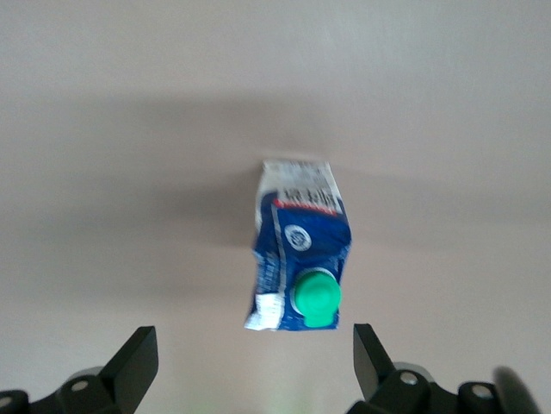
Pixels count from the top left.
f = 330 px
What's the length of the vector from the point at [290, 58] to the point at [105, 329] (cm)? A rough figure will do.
45

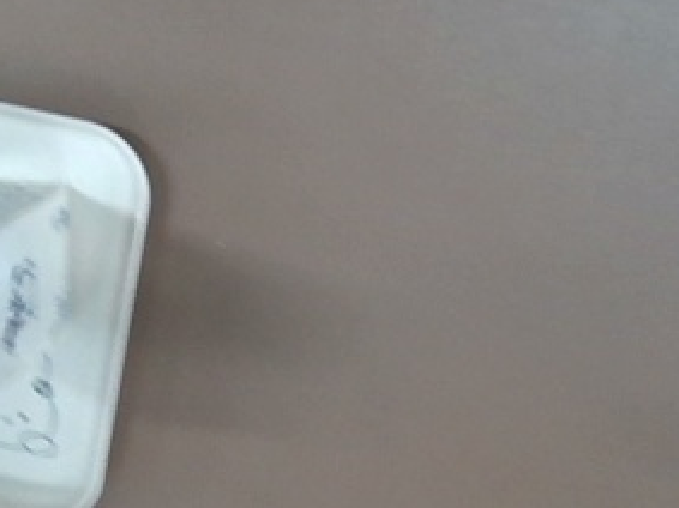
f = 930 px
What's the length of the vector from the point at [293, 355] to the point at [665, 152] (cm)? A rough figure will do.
21

